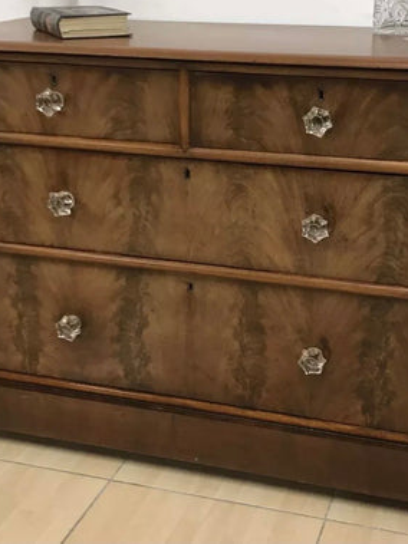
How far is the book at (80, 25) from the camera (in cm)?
183.5
